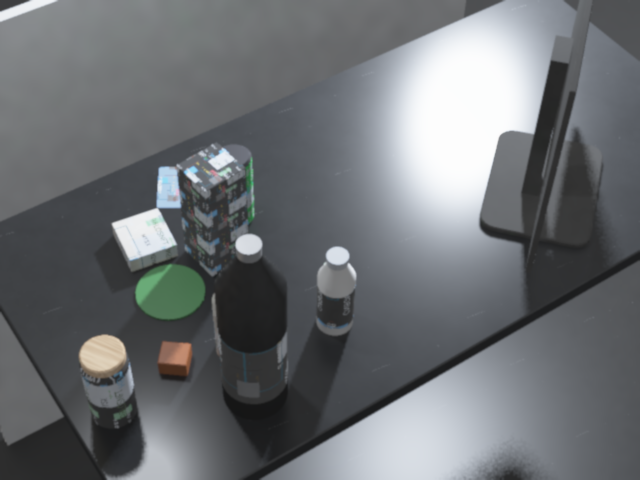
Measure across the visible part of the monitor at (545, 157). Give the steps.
Physical size ~ 33.8 cm
Edge pixels: (528, 272), (564, 37)
Size in pixels = sqrt((564 - 528)**2 + (272 - 37)**2) = 238 px
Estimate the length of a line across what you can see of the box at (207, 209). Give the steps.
Physical size ~ 9.6 cm
Edge pixels: (181, 212), (247, 205)
Size in pixels = sqrt((247 - 181)**2 + (212 - 205)**2) = 66 px
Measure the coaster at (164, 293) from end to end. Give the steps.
Physical size ~ 9.8 cm
Edge pixels: (136, 293), (204, 293)
Size in pixels = 204 - 136 = 68 px
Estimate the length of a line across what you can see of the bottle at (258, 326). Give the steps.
Physical size ~ 8.5 cm
Edge pixels: (217, 327), (287, 326)
Size in pixels = sqrt((287 - 217)**2 + (327 - 326)**2) = 70 px
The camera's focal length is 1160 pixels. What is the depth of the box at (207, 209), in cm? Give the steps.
Depth = focal length * physical size / size in pixels = 1160 * 9.6 / 66 = 168.7 cm
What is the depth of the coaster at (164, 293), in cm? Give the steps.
Depth = focal length * physical size / size in pixels = 1160 * 9.8 / 68 = 167.2 cm
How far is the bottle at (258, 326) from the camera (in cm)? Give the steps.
Depth = focal length * physical size / size in pixels = 1160 * 8.5 / 70 = 140.9 cm
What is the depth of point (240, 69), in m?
2.15
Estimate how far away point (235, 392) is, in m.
1.50
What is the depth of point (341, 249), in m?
1.54
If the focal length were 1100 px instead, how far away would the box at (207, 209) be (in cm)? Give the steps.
Depth = focal length * physical size / size in pixels = 1100 * 9.6 / 66 = 160.0 cm
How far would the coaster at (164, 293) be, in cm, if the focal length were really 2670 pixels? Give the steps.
Depth = focal length * physical size / size in pixels = 2670 * 9.8 / 68 = 384.8 cm
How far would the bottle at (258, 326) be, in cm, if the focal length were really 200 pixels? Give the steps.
Depth = focal length * physical size / size in pixels = 200 * 8.5 / 70 = 24.3 cm
